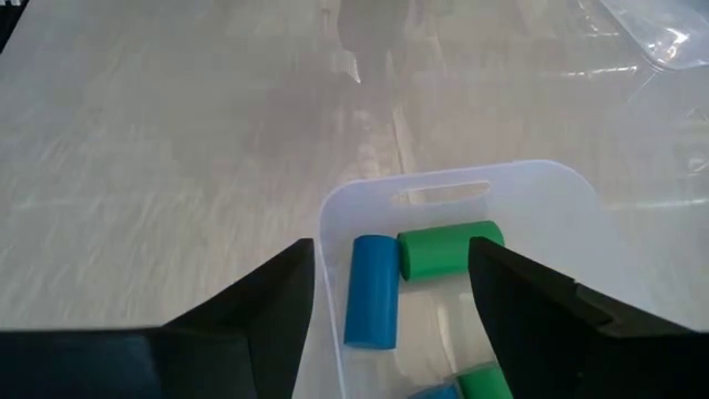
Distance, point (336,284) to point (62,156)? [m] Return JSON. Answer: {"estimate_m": 0.221}
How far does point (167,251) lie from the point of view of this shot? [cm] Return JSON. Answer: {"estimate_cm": 23.5}
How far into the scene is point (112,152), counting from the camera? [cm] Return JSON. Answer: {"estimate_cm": 26.5}
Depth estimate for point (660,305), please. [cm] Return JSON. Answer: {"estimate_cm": 24.1}
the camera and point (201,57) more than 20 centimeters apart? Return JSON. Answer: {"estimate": true}
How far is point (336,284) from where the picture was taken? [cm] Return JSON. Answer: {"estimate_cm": 23.2}
